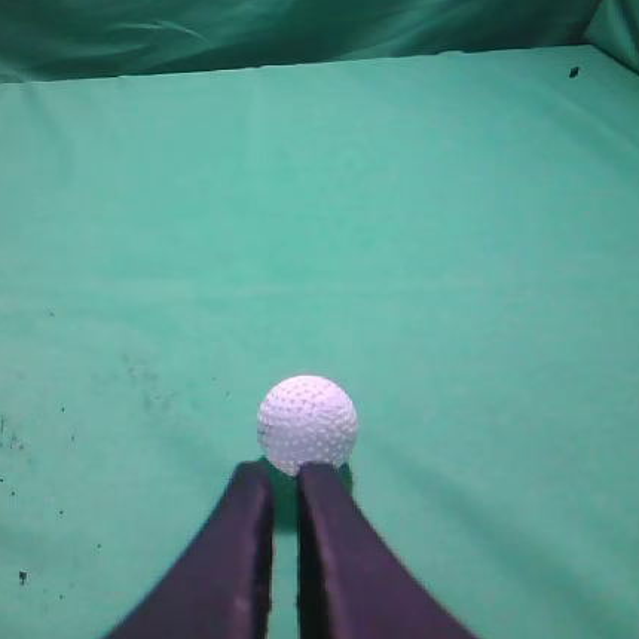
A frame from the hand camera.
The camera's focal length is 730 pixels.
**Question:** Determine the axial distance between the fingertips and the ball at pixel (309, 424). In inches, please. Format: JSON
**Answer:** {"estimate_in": 5.1}

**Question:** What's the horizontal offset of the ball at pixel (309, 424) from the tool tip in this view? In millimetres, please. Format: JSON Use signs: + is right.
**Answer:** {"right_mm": 14}

